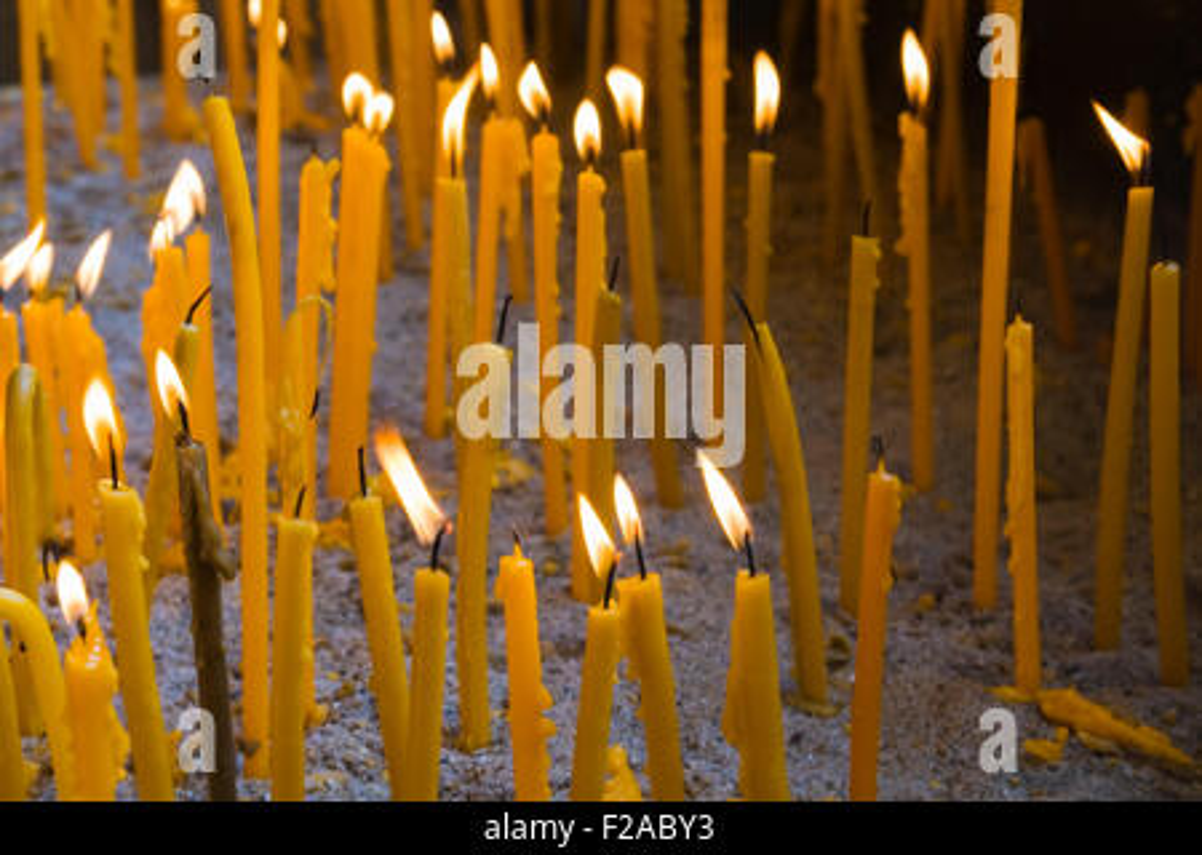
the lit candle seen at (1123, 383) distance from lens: 88.0 cm.
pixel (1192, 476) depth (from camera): 102.5 cm.
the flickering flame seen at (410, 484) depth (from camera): 74.3 cm.
